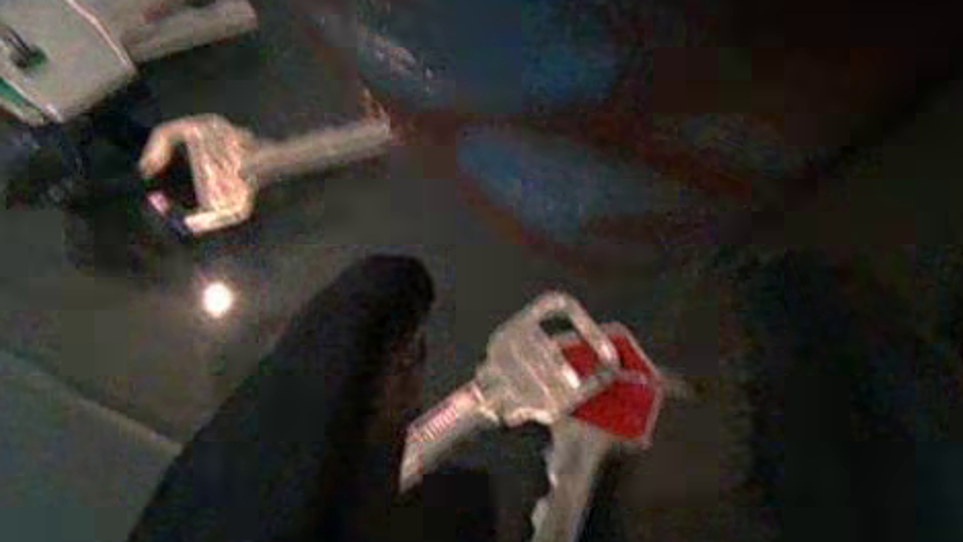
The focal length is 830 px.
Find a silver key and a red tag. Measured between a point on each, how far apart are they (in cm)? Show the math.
Silver key: pixel (230, 165), depth ≈ 15.0 cm
Red tag: pixel (625, 411), depth ≈ 13.9 cm
Difference in the image plane ≈ 8.1 cm
Depth difference = 15.0 - 13.9 = 1.1 cm
Distance = sqrt(difference in the image plane^2 + depth difference^2) = sqrt(8.1^2 + 1.1^2) = 8.2 cm
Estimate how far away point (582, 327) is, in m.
0.14
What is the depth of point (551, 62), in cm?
17.1
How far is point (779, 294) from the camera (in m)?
0.09
